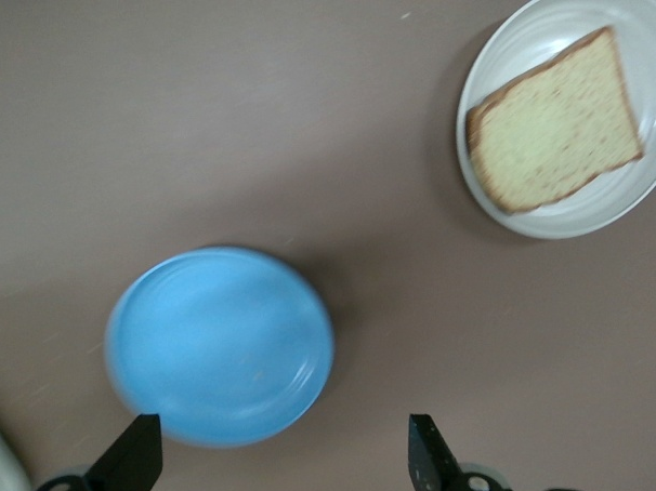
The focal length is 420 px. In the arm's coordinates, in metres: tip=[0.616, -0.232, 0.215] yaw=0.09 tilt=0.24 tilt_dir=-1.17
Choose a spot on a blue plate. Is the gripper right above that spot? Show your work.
Blue plate: pixel (221, 344)
Where the gripper would land: (281, 253)
Gap right in the image ~ -0.061 m
Gap up in the image ~ -0.086 m
Image right, in the arm's axes = (cos(yaw), sin(yaw)) = (cos(0.09), sin(0.09)) = (0.996, 0.090)
Image up, in the arm's axes = (-sin(yaw), cos(yaw)) = (-0.090, 0.996)
Move = gap right * image right + gap up * image up = -0.061 * (0.996, 0.090) + (-0.086) * (-0.090, 0.996) = (-0.053, -0.091) m
New position = tip + move = (0.616, -0.232) + (-0.053, -0.091) = (0.563, -0.323) m
Length of the move = sqrt((-0.053)**2 + (-0.091)**2) = 0.105 m
Lined up (within 0.02 m)? 0.105 >= 0.02, so no
